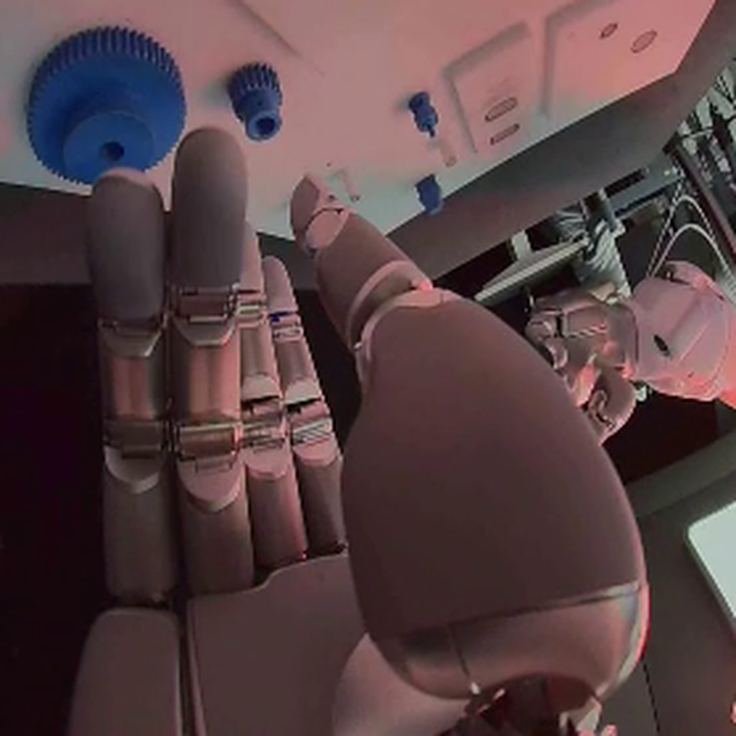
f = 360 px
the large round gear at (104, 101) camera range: 8.3 cm
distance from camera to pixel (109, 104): 8.4 cm
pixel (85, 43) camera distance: 7.1 cm
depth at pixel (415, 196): 31.0 cm
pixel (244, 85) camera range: 12.0 cm
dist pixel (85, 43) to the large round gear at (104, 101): 1.7 cm
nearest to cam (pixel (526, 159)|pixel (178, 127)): Pixel (178, 127)
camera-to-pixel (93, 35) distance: 7.2 cm
